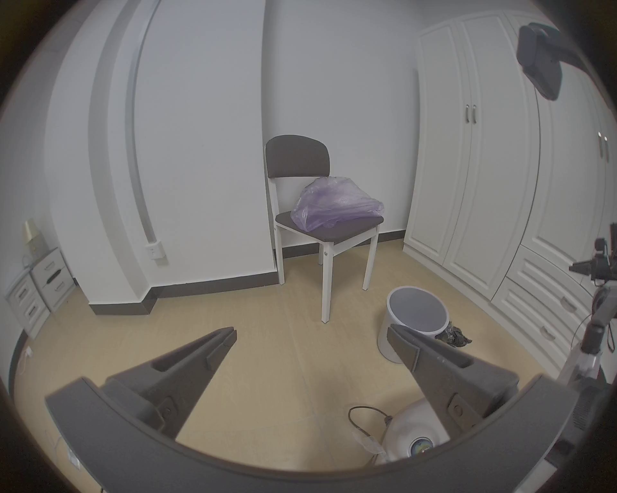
Which one's further back, the spot at pixel <364, 180> or the spot at pixel <269, 314>?
Answer:
The spot at pixel <364, 180>.
Which one's further back, the spot at pixel <387, 239> or the spot at pixel <456, 244>?
Answer:
The spot at pixel <387, 239>.
Which one's further back, the spot at pixel <172, 278> or the spot at pixel <363, 224>?
Answer:
The spot at pixel <172, 278>.
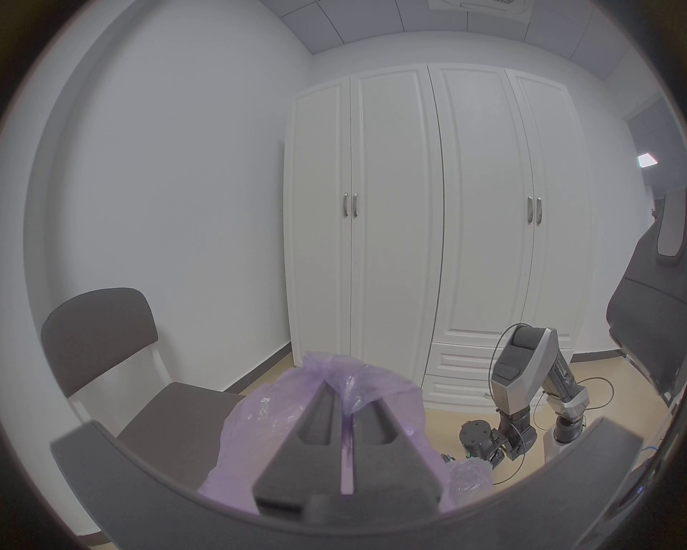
Which one's further back, the spot at pixel <266, 152> or the spot at pixel <479, 221>?
Answer:
The spot at pixel <266, 152>.
Which one's further back, the spot at pixel <390, 201> or the spot at pixel <263, 286>?
Answer:
The spot at pixel <263, 286>.
Which one's further back, the spot at pixel <219, 288> or the spot at pixel <293, 327>?
Answer:
The spot at pixel <293, 327>.
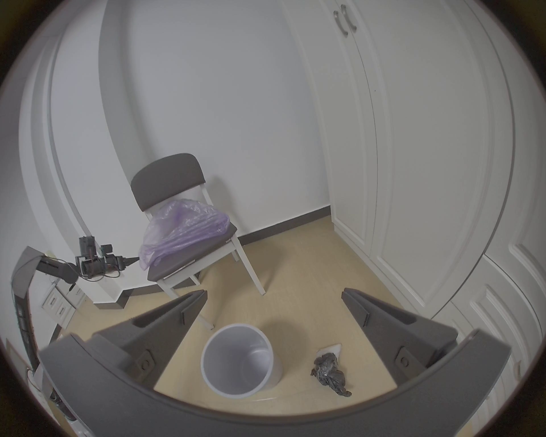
Which one's further back, the spot at pixel <239, 347> or the spot at pixel <299, 131>?
Answer:
The spot at pixel <299, 131>.
Which one's further back, the spot at pixel <358, 123> or the spot at pixel <356, 313>?
Answer:
The spot at pixel <358, 123>.
Which one's further back, the spot at pixel <229, 165> or the spot at pixel <298, 239>?
Answer:
The spot at pixel <298, 239>.
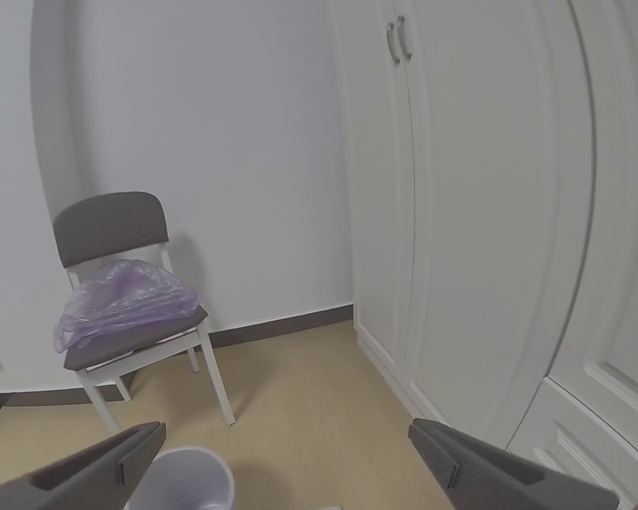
Which one's further back, the spot at pixel <412, 370> or the spot at pixel <373, 239>?
Answer:
The spot at pixel <373, 239>.
Which one's further back, the spot at pixel <425, 89> or the spot at pixel <303, 224>?
Answer:
The spot at pixel <303, 224>.
Which one's further back, the spot at pixel <185, 376> or the spot at pixel <317, 432>?
Answer:
The spot at pixel <185, 376>.
